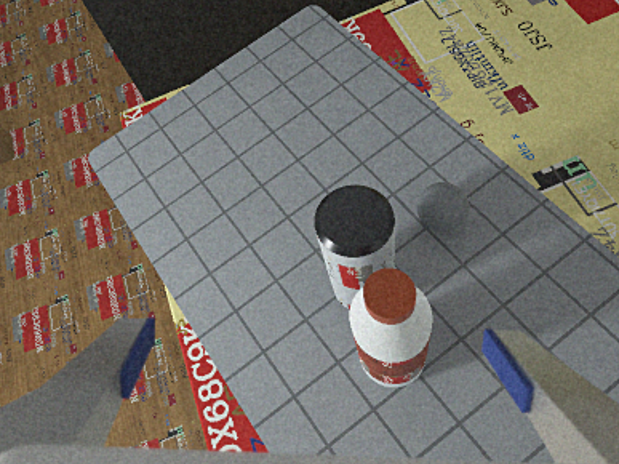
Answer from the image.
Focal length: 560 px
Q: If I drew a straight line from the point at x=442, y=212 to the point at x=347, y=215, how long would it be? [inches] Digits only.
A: 5.0
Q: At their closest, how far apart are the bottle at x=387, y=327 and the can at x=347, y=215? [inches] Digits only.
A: 0.4
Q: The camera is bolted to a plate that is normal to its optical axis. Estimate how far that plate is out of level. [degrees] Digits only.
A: 26
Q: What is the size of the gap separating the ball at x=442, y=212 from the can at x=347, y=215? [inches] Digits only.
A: 1.7
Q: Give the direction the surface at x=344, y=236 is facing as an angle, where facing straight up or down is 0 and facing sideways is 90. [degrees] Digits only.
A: 0
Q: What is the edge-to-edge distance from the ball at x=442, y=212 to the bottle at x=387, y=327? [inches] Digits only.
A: 3.2
